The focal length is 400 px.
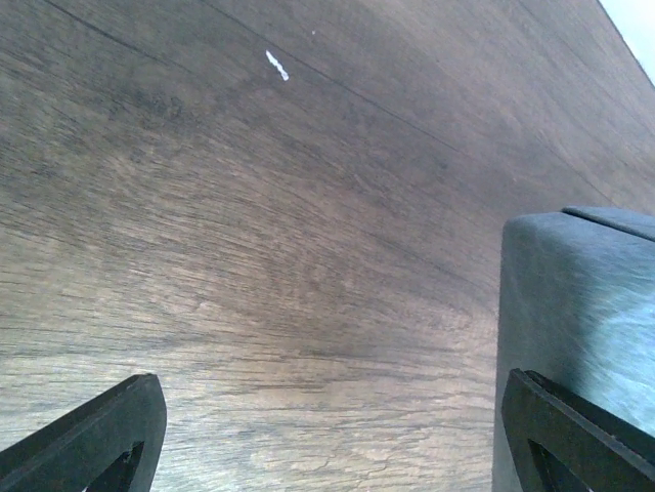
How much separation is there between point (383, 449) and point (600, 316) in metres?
0.186

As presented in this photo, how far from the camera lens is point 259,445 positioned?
184 millimetres

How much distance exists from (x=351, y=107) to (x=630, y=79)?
40.8cm

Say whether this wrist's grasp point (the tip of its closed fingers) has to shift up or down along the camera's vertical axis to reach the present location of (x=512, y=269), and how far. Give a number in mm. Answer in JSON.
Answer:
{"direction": "up", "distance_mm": 29}

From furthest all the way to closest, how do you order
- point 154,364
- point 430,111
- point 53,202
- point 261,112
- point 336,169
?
point 430,111 → point 336,169 → point 261,112 → point 154,364 → point 53,202

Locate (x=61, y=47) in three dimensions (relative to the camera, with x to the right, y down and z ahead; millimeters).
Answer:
(-92, -69, 135)

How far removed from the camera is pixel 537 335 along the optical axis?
0.098 metres

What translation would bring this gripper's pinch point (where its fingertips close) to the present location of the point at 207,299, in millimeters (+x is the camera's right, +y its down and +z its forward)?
(-53, -14, 73)

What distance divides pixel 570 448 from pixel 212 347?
0.136m

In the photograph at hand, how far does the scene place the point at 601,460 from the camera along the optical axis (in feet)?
0.202

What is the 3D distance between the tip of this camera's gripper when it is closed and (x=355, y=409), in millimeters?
134

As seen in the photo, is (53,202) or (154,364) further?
(154,364)

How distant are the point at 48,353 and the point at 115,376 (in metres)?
0.024

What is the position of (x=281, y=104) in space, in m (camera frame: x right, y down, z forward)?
(-0.023, -0.067, 0.185)

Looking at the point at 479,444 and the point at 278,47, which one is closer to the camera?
the point at 278,47

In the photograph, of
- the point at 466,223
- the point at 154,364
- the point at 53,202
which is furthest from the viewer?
the point at 466,223

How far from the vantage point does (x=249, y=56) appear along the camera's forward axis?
0.175m

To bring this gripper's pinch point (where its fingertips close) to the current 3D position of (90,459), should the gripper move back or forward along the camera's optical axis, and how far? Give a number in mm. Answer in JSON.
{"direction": "back", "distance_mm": 27}

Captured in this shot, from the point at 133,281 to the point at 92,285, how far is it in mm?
14

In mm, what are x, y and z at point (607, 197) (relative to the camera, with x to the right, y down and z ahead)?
(284, -54, 408)

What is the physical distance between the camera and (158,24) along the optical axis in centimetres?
15.3

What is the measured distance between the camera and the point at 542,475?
0.260 ft

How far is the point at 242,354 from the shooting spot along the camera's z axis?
17.8cm

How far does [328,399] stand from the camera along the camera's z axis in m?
0.206

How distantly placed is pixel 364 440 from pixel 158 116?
7.54 inches

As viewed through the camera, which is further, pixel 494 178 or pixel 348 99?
pixel 494 178

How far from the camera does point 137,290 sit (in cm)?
15.2
